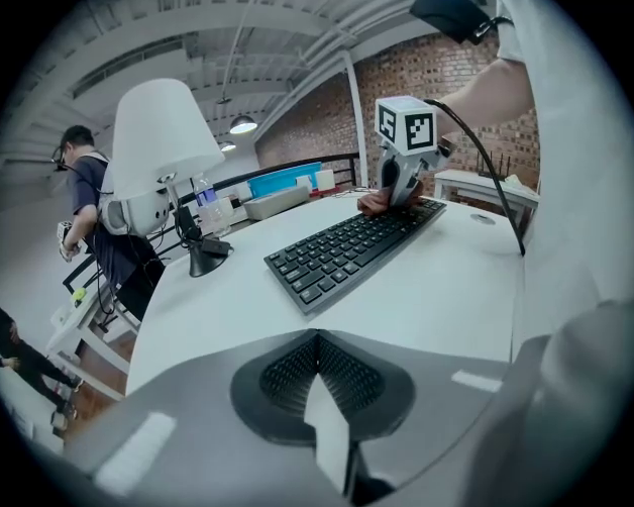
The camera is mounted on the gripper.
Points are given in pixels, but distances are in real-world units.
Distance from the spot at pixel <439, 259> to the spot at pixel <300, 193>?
534 mm

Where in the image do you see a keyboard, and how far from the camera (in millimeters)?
<345, 243>, 227 mm

